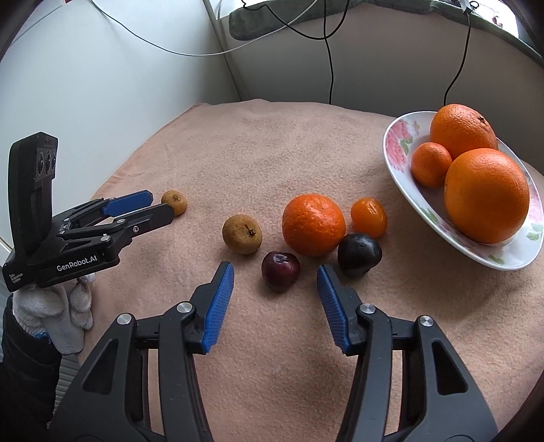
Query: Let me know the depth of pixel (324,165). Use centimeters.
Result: Roughly 18.3 centimeters
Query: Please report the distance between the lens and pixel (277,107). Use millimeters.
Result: Roughly 282 millimeters
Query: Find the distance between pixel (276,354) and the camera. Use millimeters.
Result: Roughly 99 millimeters
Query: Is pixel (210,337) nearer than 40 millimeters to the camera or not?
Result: No
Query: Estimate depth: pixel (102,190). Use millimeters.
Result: Roughly 276 millimeters
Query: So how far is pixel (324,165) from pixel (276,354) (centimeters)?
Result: Roughly 15.5 centimeters
